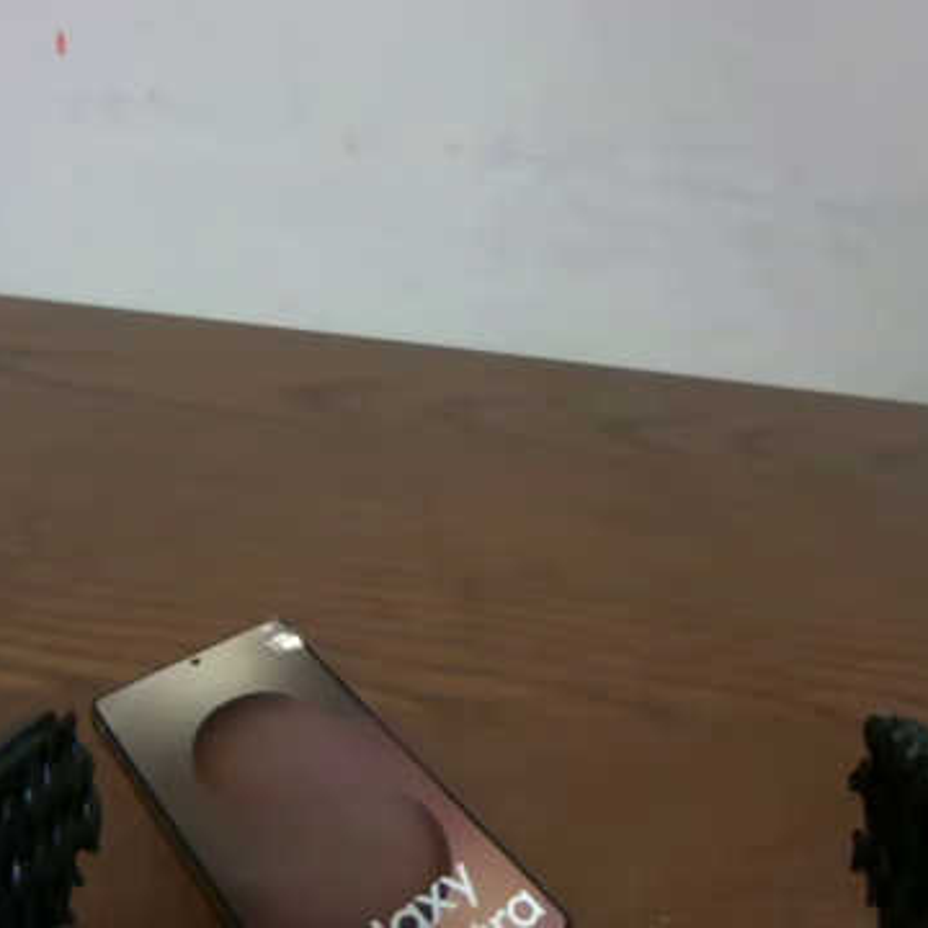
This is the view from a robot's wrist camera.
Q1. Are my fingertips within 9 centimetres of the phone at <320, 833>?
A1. No

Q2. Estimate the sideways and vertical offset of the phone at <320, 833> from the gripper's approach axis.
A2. Left 5.4 centimetres, down 14.9 centimetres

